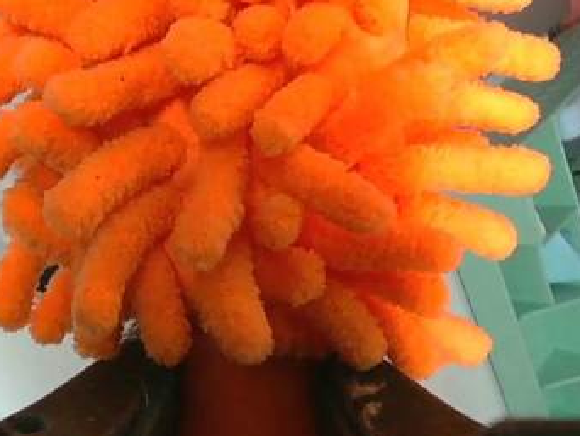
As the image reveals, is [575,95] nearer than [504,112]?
No

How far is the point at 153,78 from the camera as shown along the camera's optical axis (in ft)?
0.31

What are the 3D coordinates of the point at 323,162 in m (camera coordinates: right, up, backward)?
(0.005, 0.008, -0.094)

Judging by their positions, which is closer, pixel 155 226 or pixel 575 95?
pixel 155 226

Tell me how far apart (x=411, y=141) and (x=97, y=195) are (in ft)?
0.16

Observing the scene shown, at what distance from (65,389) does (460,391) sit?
0.57 meters

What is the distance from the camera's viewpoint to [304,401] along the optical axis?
0.11 metres

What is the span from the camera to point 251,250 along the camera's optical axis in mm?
101

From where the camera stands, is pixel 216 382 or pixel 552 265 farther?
pixel 552 265

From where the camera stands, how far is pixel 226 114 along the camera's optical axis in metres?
0.09

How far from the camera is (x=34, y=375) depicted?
361 millimetres

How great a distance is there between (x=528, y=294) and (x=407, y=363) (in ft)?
1.70

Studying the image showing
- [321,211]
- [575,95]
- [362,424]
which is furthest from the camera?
[575,95]

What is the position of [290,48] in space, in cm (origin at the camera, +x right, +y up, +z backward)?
(0.0, 2.4, -9.4)

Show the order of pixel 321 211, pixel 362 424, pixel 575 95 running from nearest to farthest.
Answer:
pixel 362 424
pixel 321 211
pixel 575 95

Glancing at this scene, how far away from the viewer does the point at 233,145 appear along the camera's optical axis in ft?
0.32

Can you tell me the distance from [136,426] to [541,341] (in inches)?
24.09

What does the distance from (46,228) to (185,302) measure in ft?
0.08

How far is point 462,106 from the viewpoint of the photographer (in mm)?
103

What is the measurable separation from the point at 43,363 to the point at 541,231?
37.4 cm

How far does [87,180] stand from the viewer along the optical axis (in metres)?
0.09

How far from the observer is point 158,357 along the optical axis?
0.10 m

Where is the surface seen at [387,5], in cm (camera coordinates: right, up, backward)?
(1.4, 3.0, -9.5)
